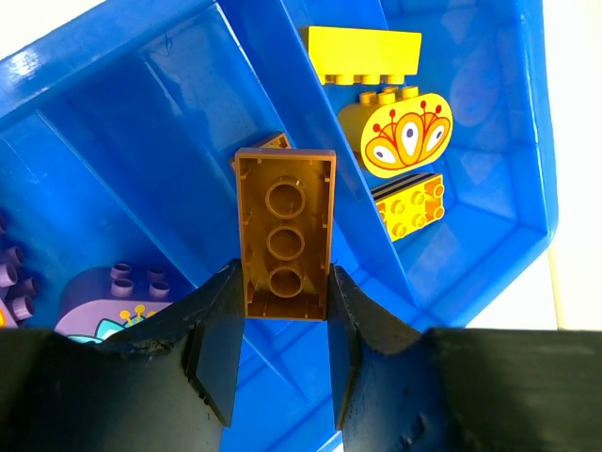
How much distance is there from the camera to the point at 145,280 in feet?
0.59

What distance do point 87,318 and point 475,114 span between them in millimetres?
212

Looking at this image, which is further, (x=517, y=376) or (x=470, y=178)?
(x=470, y=178)

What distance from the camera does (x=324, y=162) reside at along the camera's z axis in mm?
124

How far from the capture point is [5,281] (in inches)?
5.52

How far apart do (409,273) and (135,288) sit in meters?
0.16

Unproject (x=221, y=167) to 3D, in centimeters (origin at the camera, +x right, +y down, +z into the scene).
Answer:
(-4.1, -3.2, 19.1)

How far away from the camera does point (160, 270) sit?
188 millimetres

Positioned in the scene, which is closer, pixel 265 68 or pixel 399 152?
pixel 265 68

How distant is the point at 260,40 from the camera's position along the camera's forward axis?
6.04 inches

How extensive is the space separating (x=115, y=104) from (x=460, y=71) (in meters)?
0.17

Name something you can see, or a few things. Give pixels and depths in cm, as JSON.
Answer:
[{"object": "orange-yellow block", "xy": [408, 206], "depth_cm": 23.4}, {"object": "yellow block", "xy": [362, 54], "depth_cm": 16.8}, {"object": "orange-brown block", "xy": [284, 235], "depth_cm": 13.5}]

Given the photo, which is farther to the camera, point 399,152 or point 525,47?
point 399,152

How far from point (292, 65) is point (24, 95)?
0.09 m

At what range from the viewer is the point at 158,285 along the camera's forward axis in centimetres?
17.6

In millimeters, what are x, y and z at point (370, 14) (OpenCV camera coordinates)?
(37, -116, 198)

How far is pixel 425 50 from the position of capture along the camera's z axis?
194 millimetres

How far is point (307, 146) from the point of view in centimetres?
18.7
